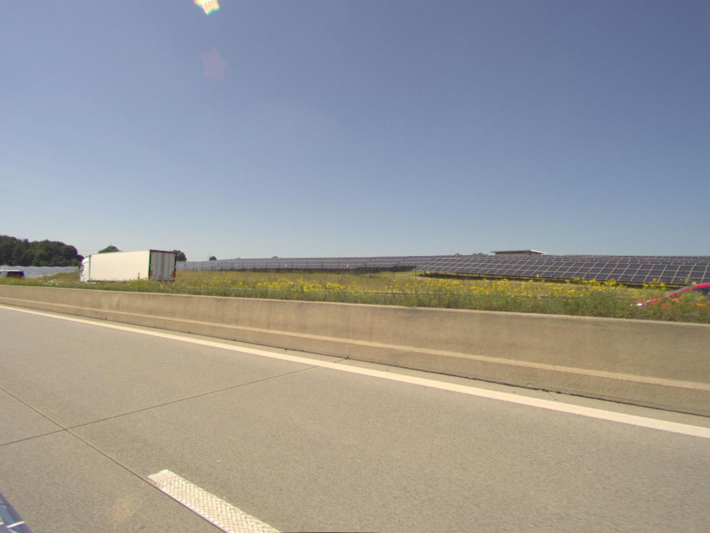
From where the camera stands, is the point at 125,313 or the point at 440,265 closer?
the point at 125,313

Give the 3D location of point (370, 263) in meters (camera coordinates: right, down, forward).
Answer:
(2.15, -0.43, 64.70)

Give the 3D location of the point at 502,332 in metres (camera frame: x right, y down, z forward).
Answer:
(1.94, 0.85, 5.98)

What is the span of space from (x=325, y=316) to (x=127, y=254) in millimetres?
40537

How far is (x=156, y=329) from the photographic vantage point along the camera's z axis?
448 inches

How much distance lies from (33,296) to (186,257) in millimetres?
21914

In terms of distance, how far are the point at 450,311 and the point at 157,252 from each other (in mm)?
37246

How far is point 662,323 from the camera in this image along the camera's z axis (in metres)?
4.98

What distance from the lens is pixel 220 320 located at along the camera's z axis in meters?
9.78

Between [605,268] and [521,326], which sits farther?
[605,268]

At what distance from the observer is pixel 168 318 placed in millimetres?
11175

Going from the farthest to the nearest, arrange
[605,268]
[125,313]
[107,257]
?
[605,268] → [107,257] → [125,313]

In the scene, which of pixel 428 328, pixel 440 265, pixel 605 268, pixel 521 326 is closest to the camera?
pixel 521 326

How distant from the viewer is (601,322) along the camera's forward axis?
209 inches

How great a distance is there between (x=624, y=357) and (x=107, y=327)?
39.7 feet

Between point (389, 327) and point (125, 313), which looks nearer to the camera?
point (389, 327)

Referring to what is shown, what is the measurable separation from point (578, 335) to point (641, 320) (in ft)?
2.11

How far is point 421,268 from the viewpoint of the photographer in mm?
62563

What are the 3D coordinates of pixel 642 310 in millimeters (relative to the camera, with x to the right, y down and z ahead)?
(3378, 504, 5419)

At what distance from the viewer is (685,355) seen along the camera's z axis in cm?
478

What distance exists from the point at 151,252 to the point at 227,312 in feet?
109

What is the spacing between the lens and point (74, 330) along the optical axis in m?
11.3

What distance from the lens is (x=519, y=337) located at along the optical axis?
5.80 meters
